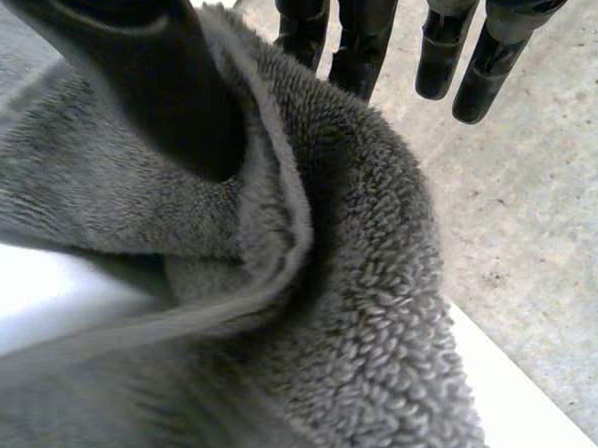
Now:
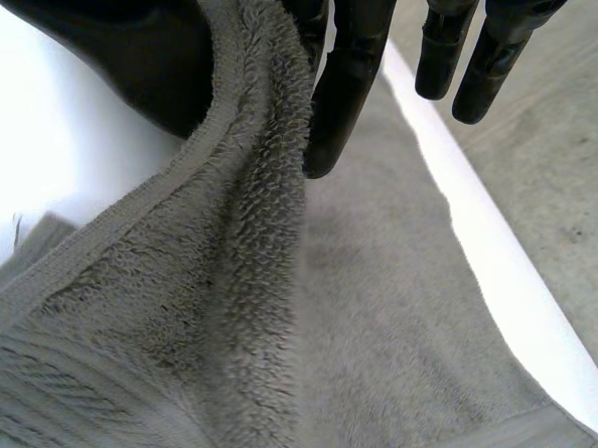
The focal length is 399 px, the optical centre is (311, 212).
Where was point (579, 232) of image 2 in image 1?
[497, 275]
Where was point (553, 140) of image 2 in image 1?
[451, 197]
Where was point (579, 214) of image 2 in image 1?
[492, 260]
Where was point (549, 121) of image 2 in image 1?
[442, 181]
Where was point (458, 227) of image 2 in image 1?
hidden
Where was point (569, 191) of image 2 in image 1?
[478, 241]
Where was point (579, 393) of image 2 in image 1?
[557, 440]
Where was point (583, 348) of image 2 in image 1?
[535, 387]
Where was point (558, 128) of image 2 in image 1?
[452, 186]
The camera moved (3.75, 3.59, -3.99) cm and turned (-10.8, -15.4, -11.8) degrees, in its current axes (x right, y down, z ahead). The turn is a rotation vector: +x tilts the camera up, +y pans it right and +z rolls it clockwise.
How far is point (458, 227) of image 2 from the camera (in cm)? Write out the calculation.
Match in image 1: hidden, so can't triangulate
Depth ≈ 47.4 cm
